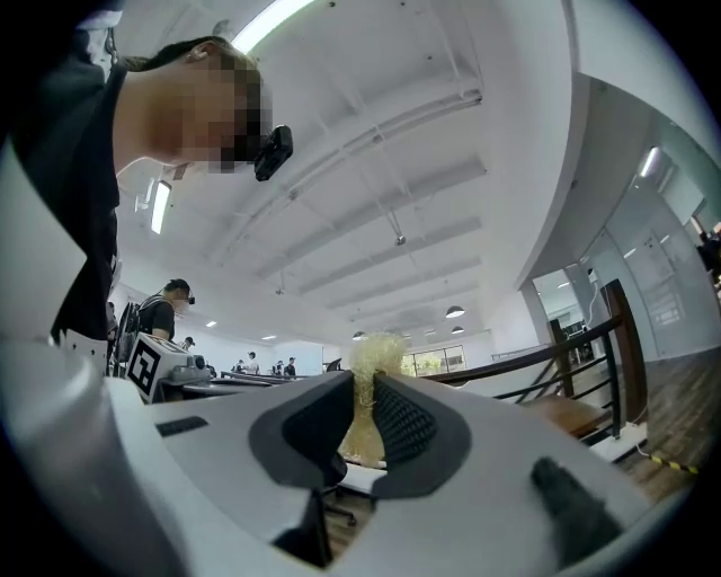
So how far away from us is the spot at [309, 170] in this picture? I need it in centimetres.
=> 198.2 centimetres
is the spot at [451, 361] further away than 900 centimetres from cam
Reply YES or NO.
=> NO
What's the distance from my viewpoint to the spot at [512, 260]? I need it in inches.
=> 100.8 inches
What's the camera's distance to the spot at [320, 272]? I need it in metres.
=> 4.983 metres
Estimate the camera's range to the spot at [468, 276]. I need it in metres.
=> 5.249 metres
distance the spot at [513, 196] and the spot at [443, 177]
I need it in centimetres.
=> 118.5 centimetres
